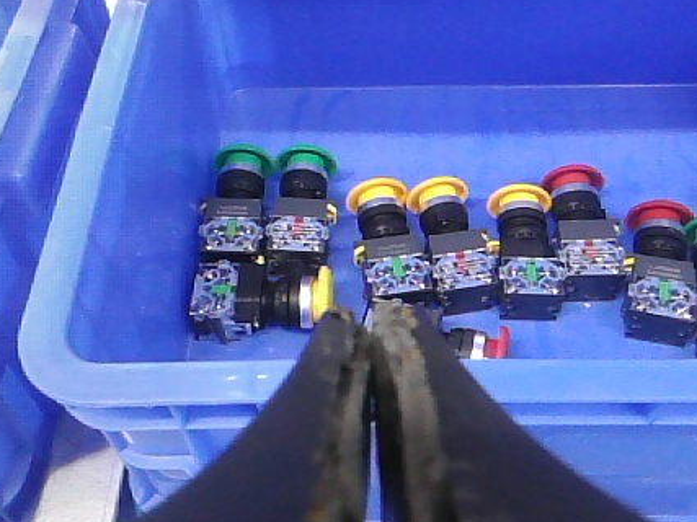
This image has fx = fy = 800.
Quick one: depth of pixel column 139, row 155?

14.2in

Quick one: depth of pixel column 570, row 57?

21.2in

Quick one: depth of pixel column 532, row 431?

11.7in

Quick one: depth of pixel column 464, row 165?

20.6in

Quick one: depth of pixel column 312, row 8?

20.0in

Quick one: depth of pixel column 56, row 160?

14.9in

